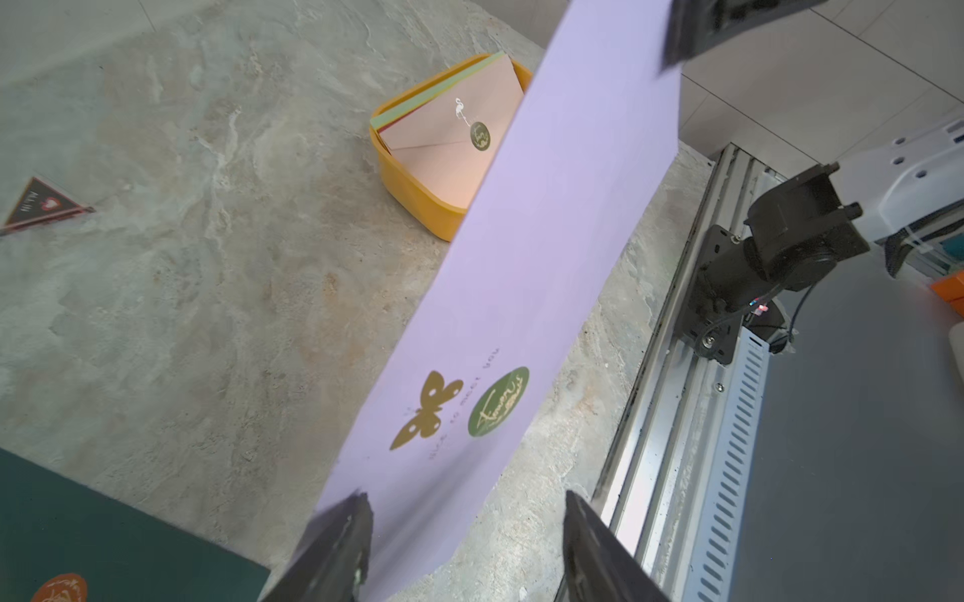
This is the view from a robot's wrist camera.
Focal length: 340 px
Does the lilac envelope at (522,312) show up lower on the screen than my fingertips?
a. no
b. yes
a.
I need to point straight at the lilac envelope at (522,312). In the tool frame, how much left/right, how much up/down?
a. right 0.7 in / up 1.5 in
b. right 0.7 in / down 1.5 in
a.
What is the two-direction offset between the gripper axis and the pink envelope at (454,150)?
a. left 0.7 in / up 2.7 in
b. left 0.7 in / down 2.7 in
a.
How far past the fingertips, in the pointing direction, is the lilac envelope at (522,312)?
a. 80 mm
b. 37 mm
b.
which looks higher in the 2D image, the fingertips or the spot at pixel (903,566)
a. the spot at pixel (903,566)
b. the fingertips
b.
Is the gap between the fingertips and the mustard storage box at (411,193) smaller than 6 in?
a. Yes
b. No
b.
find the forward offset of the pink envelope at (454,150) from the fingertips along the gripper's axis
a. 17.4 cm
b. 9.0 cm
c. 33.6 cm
c.
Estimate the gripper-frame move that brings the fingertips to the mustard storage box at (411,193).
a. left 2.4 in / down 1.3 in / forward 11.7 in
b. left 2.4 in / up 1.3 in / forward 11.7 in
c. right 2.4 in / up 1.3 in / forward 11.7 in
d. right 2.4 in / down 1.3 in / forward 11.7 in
b.
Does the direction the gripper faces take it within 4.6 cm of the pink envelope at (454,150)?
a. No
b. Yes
a.
